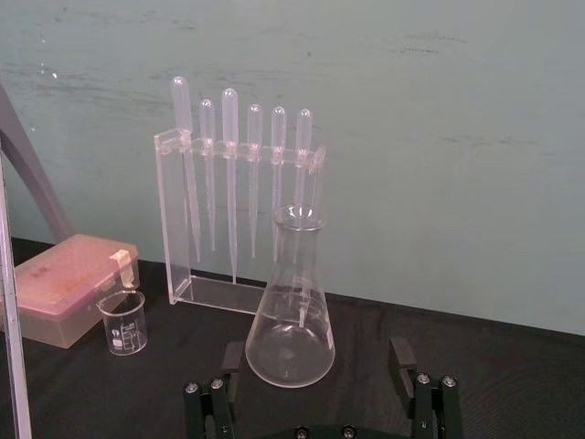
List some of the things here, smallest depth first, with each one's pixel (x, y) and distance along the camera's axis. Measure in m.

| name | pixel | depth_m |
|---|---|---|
| glass erlenmeyer flask | [290, 343] | 0.312 |
| plastic transfer pipette | [304, 118] | 0.316 |
| plastic transfer pipette | [179, 86] | 0.320 |
| small glass beaker | [122, 313] | 0.320 |
| plastic transfer pipette | [229, 97] | 0.321 |
| plastic transfer pipette | [254, 112] | 0.323 |
| plastic transfer pipette | [278, 131] | 0.327 |
| plastic transfer pipette | [207, 109] | 0.332 |
| pink plastic box | [58, 290] | 0.335 |
| clear acrylic pipette rack | [186, 163] | 0.357 |

